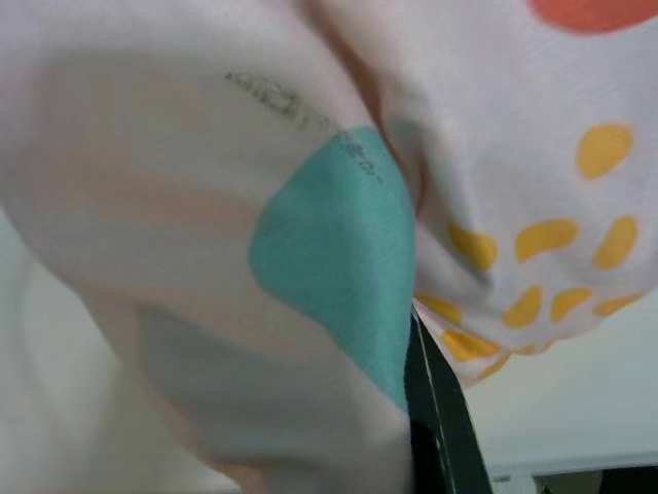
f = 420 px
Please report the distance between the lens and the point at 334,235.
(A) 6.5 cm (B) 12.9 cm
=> A
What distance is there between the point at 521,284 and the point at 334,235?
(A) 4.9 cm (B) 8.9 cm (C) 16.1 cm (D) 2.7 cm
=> A
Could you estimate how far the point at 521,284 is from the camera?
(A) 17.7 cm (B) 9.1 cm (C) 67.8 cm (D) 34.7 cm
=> B
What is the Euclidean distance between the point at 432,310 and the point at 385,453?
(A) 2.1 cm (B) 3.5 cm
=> B
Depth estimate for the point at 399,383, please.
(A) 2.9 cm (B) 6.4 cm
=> B
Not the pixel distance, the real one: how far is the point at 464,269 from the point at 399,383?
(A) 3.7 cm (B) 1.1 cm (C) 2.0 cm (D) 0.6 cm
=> A
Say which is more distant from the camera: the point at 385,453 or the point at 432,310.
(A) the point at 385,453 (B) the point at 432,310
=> B
